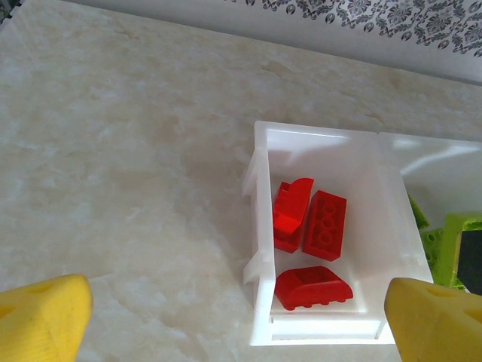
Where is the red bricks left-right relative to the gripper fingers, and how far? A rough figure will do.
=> right by 8 cm
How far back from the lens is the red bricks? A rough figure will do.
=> 29 cm
